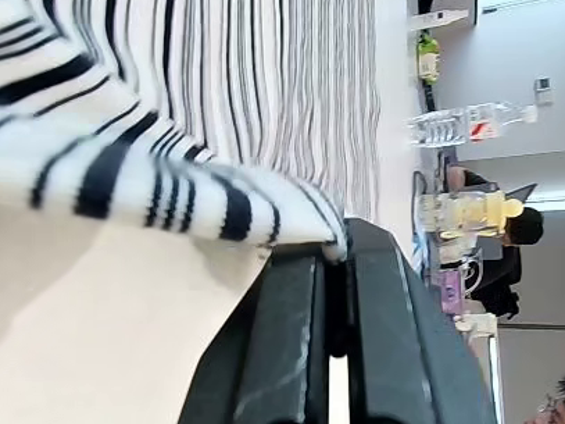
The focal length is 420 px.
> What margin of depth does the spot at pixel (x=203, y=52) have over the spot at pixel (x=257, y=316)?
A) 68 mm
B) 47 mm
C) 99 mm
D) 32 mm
C
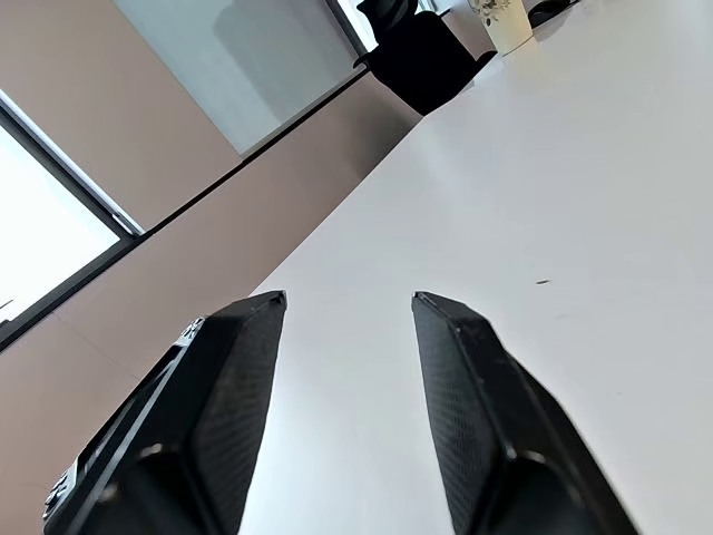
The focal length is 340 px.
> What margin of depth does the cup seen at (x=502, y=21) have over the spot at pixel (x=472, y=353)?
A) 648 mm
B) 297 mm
A
